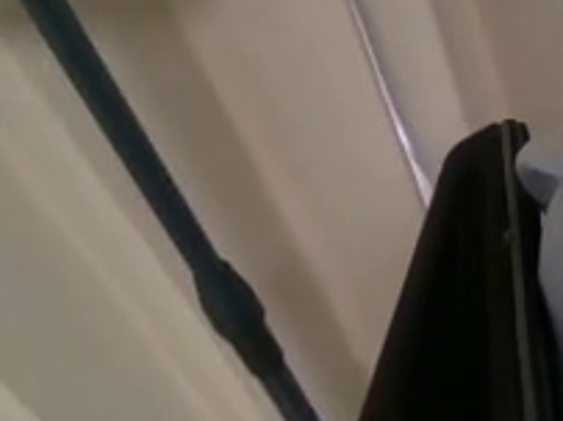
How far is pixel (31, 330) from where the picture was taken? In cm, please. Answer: Around 74.8 centimeters
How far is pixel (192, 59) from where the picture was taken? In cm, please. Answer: Around 65.7 centimeters
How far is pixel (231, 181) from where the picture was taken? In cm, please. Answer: Around 73.4 centimeters
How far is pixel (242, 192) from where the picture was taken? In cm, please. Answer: Around 74.1 centimeters
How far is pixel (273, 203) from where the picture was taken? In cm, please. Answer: Around 74.5 centimeters
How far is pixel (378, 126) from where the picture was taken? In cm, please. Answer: Around 66.2 centimeters
